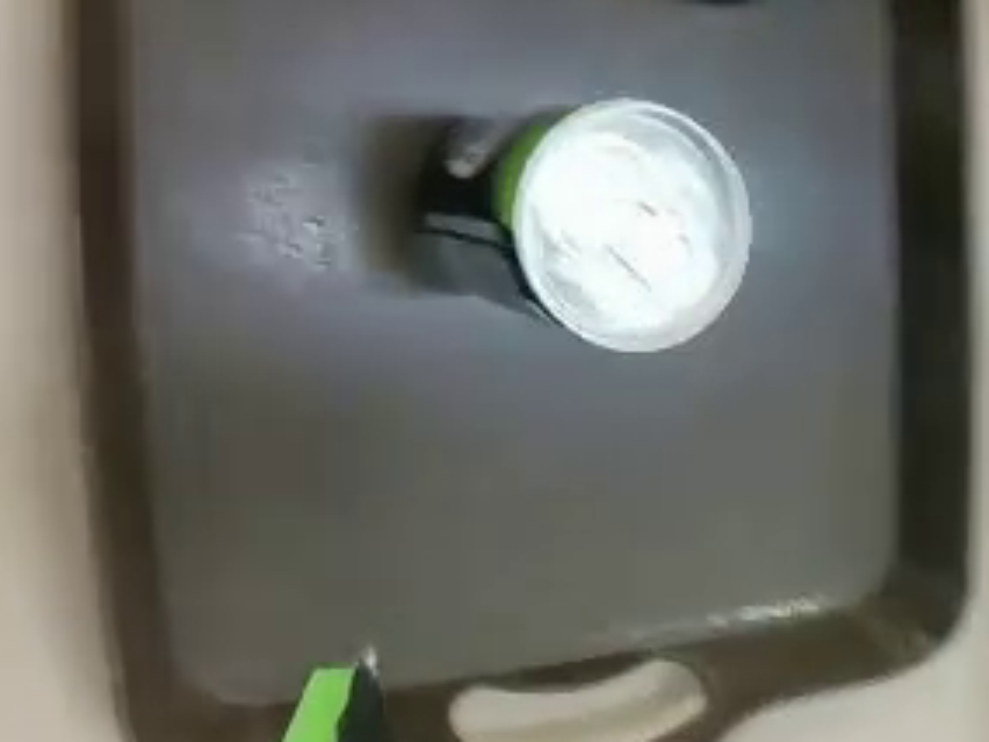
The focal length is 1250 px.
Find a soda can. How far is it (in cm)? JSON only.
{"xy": [604, 221], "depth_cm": 26.1}
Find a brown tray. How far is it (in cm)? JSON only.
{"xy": [353, 461], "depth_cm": 36.5}
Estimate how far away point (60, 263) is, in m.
0.324
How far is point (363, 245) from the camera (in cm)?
35.8
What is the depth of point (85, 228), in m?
0.309
